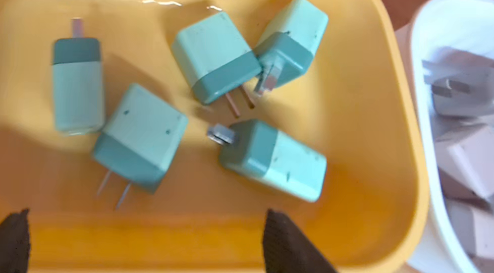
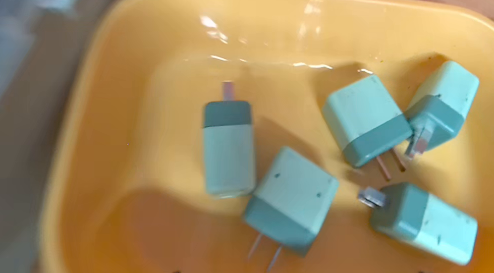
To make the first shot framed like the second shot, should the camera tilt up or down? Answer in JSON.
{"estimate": "up"}
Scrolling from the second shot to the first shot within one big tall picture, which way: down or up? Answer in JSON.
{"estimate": "down"}
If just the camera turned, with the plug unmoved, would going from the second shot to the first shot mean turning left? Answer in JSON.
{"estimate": "no"}
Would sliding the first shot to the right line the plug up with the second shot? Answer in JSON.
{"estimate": "yes"}
